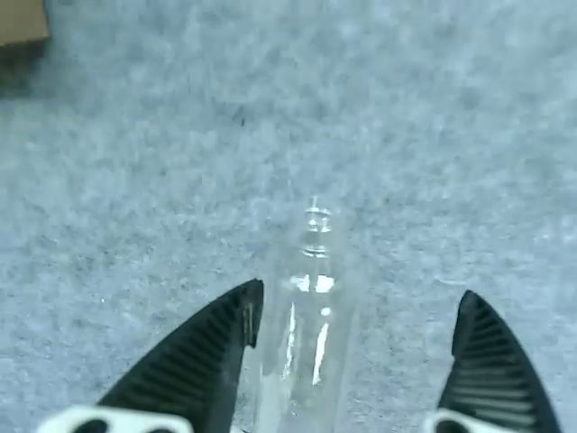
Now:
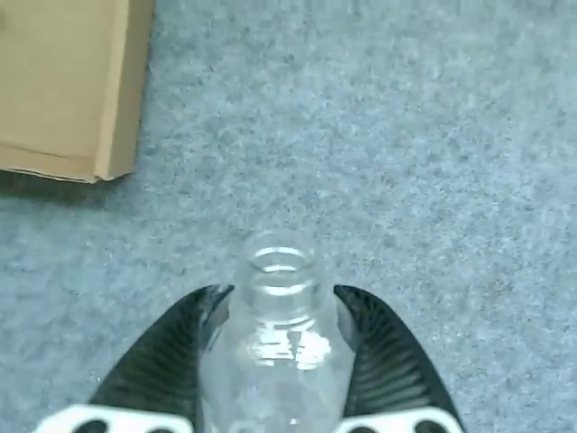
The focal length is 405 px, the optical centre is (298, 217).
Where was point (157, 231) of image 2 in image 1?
[113, 119]
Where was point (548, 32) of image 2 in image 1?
out of view
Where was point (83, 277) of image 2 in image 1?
[43, 189]
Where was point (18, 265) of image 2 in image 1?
out of view
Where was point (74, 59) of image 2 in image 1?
out of view
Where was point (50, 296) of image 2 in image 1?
[16, 214]
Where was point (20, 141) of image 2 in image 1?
out of view
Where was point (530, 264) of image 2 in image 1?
out of view
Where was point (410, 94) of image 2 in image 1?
out of view
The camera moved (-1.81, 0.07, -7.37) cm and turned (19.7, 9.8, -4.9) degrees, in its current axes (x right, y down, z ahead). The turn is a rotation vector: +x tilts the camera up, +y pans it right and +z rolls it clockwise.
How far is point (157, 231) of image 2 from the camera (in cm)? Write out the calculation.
In image 1: (113, 119)
Lens distortion: small
Without the rotation = (113, 119) rotated by (-19.7, -9.8, 4.9) degrees = (32, 238)
Disparity in x = 32 - 157 = -125 px
Pixels from centre = 32 - 298 = -266 px
Depth = (focal length × move right - pixels from centre × move ahead) / disparity = (405 × (-1.81) - (-266) × (-7.37)) / (-125) = (-733.05 - 1960.42) / (-125) = -2693.47 / (-125) = 21.5 cm
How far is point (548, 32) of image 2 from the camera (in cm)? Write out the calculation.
In image 1: out of view, so can't triangulate
Depth ≈ 21.4 cm
